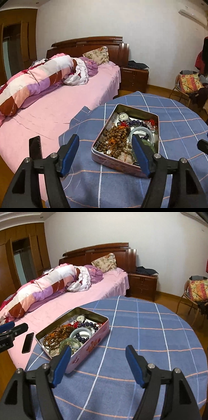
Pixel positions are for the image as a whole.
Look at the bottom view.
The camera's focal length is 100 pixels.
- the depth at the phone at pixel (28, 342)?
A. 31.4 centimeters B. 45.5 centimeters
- B. 45.5 centimeters
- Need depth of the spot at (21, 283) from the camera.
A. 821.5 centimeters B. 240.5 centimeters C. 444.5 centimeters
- B. 240.5 centimeters
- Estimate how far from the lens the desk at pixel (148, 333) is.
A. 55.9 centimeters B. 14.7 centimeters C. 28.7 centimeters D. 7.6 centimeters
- C. 28.7 centimeters
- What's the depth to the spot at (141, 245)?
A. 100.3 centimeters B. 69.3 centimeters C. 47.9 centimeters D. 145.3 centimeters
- D. 145.3 centimeters
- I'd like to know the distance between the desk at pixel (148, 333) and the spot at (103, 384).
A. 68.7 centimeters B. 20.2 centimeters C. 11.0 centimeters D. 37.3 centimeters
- B. 20.2 centimeters
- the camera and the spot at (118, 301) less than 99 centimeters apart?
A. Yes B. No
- A. Yes
